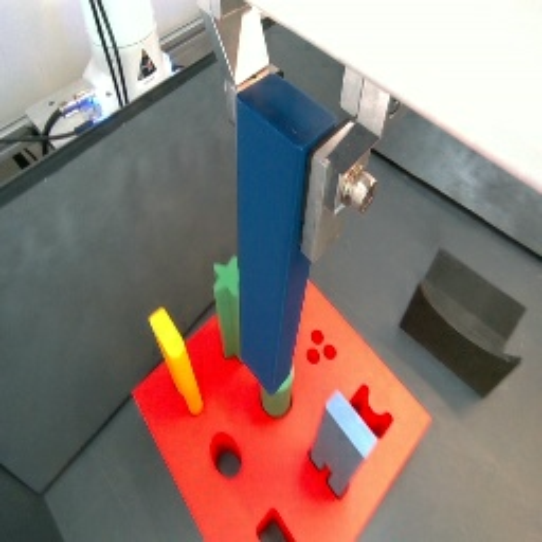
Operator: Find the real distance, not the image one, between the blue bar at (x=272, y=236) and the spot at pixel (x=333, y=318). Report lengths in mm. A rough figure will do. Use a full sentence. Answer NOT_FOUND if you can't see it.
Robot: Measured in 3D, the distance from the blue bar at (x=272, y=236) to the spot at pixel (x=333, y=318) is 278 millimeters.
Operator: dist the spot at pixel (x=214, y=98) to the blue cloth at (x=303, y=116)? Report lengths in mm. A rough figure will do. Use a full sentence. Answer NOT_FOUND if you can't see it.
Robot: NOT_FOUND
